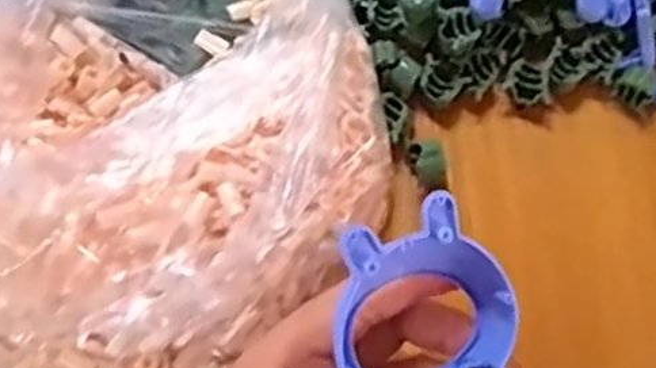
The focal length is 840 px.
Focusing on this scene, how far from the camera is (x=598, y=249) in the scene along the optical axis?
343 mm

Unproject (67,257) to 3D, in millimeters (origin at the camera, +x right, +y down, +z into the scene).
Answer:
(-92, 26, 314)

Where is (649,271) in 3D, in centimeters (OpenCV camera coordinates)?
(13.3, 3.6, 33.9)

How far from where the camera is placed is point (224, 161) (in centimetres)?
32.7

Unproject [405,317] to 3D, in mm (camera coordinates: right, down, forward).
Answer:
(28, 46, 297)

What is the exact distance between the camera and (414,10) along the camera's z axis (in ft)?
1.173

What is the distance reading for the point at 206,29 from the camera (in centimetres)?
35.1

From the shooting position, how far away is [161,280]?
0.313 metres

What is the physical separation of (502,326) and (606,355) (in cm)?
7.9

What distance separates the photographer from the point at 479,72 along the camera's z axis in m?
0.359

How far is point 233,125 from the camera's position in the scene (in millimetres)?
326

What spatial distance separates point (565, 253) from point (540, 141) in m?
0.050

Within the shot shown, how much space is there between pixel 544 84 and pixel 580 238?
6.8 centimetres

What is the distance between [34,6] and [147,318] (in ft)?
0.438

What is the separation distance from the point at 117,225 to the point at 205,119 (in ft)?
0.164

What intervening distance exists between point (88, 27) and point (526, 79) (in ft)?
0.604

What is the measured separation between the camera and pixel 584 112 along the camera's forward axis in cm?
36.1

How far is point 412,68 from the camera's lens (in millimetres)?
360
